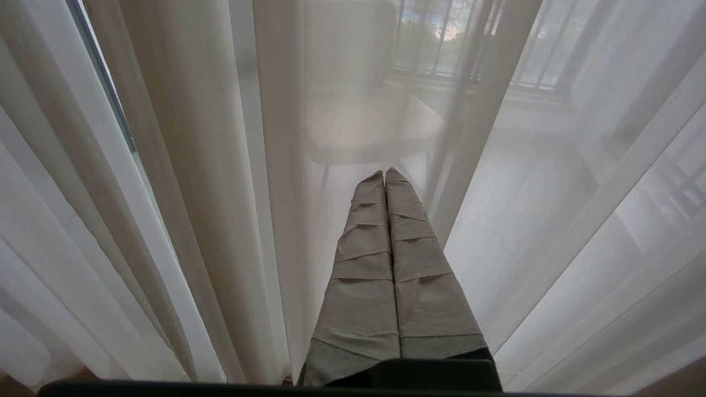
How far does the surface at (96, 197) lie from the point of view of this shot?
443 mm
What's the camera depth reading for the surface at (112, 133)?
392 mm
